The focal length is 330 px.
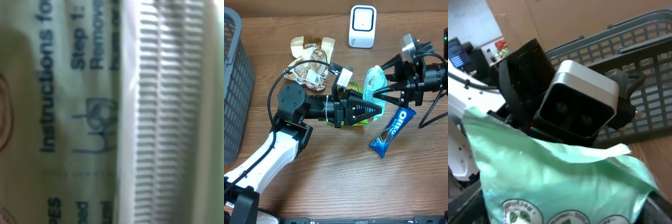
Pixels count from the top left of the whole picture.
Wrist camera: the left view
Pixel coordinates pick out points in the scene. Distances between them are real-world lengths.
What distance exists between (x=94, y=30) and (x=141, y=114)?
0.015 meters

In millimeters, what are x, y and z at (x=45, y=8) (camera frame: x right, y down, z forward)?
(-10, -16, 51)

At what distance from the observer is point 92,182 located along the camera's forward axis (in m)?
0.055

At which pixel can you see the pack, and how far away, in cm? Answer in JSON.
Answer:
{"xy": [168, 141], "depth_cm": 5.6}

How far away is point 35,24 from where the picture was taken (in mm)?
51

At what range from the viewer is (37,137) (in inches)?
2.15

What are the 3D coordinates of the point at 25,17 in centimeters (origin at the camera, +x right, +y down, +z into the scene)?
(-1.3, -1.4, 5.1)

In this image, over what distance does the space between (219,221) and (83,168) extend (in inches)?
1.01

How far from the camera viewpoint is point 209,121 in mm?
56

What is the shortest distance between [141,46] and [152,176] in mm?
22

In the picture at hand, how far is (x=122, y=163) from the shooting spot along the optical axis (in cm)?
5.5

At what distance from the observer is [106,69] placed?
52mm

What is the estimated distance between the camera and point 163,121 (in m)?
0.055

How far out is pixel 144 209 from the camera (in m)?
0.056

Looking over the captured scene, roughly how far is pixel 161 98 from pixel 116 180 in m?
0.016
